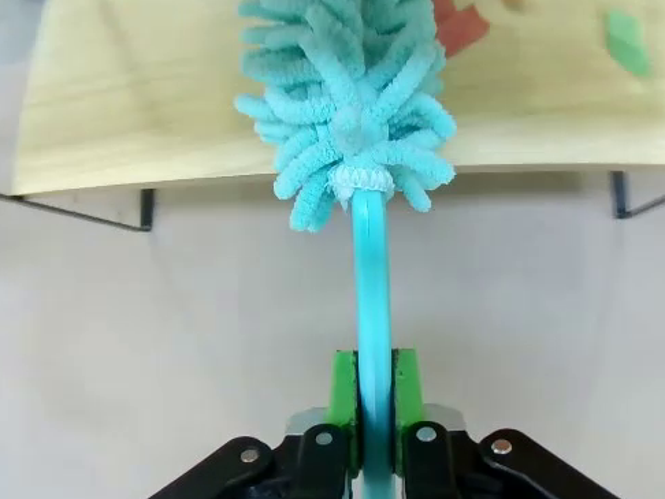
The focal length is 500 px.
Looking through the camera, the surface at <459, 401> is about 358 mm away.
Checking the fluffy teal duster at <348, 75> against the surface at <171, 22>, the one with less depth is the fluffy teal duster at <348, 75>.
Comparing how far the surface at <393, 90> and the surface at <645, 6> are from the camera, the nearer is the surface at <393, 90>.
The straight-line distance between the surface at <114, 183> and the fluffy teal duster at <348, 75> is 164 mm.
